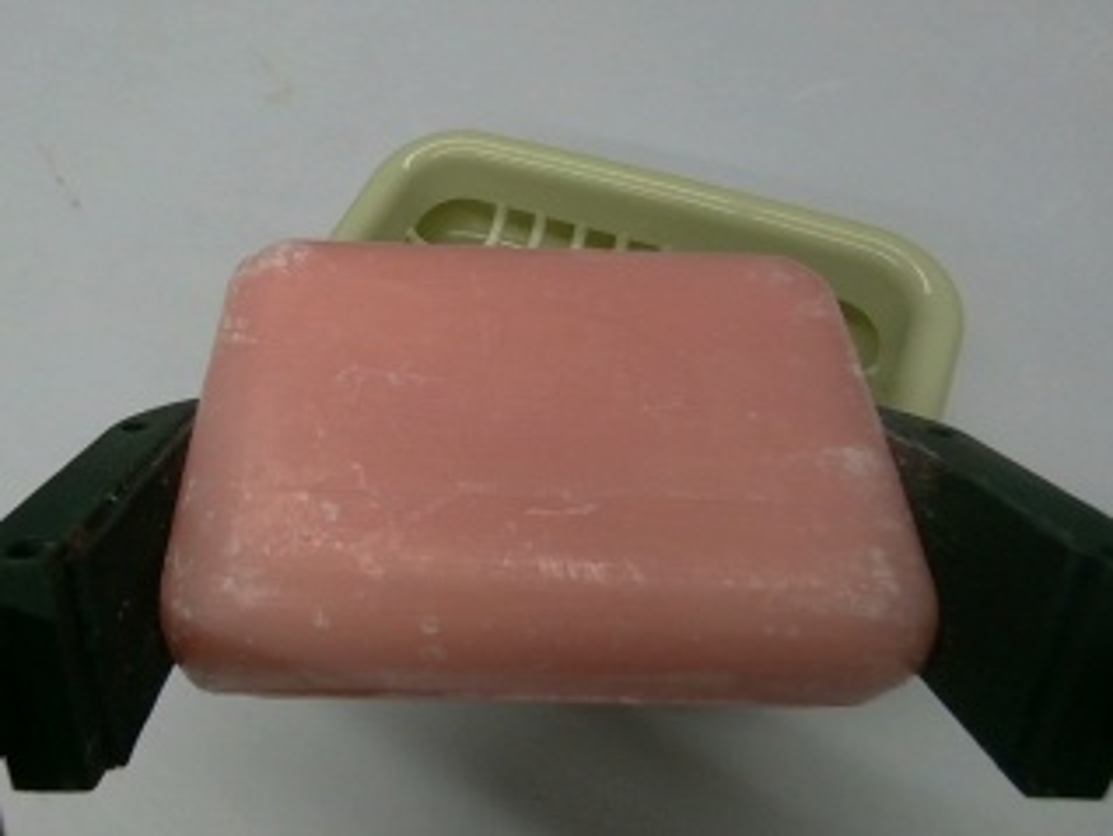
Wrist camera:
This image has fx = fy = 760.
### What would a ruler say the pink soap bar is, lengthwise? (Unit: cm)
Approximately 6.9 centimetres.

